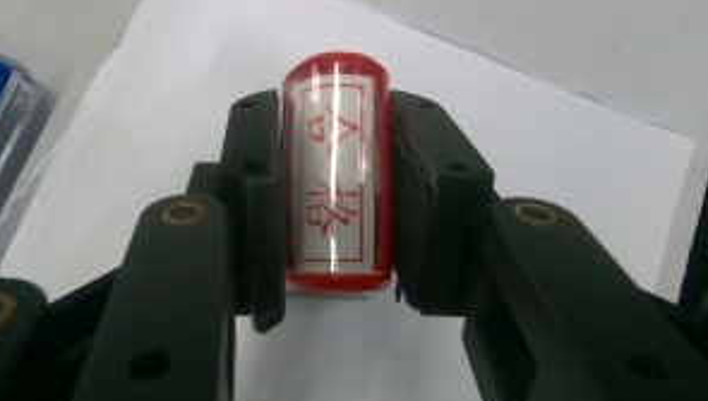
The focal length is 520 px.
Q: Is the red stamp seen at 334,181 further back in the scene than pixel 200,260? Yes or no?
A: Yes.
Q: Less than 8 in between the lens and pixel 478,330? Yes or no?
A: Yes.
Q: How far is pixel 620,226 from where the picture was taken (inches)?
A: The camera is 5.7 in from pixel 620,226.
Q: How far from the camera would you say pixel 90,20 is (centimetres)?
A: 13.2 cm from the camera.
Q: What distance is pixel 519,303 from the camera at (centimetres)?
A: Depth: 7.2 cm.
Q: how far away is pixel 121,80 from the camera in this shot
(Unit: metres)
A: Roughly 0.129 m.
